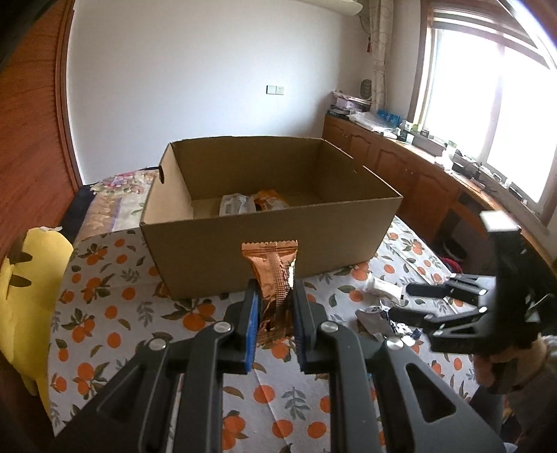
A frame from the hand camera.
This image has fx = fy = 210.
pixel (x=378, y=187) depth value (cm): 28.6
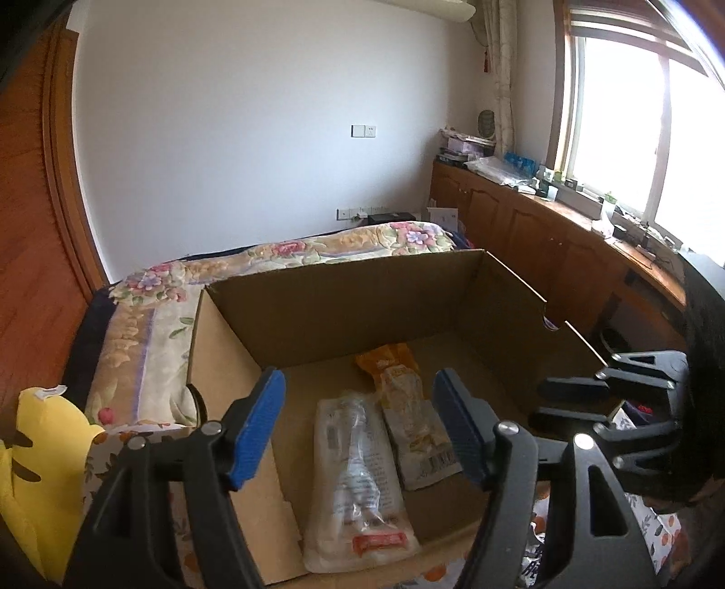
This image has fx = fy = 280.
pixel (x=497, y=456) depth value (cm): 6.4
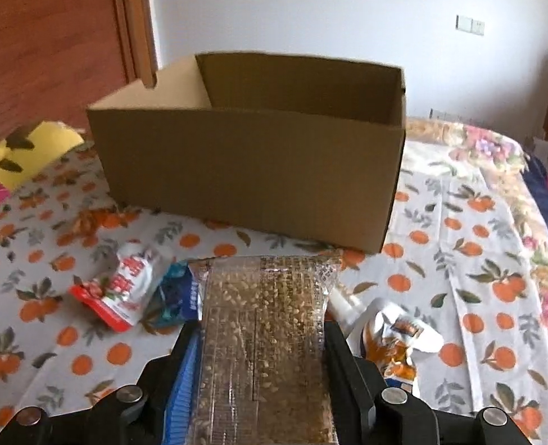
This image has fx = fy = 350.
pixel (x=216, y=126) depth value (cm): 27.0
